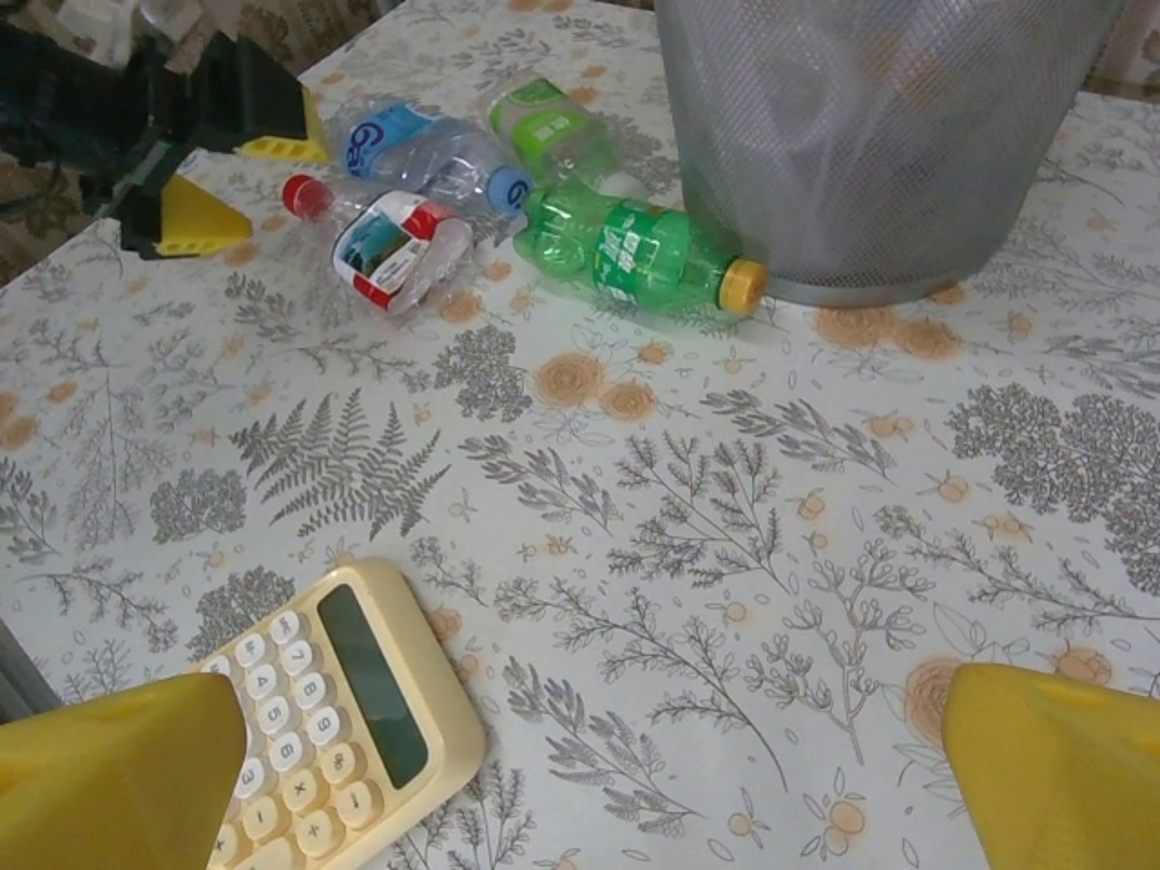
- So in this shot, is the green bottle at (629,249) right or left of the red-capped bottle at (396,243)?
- Right
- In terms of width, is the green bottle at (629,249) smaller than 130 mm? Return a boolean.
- True
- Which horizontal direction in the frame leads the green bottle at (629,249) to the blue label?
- Left
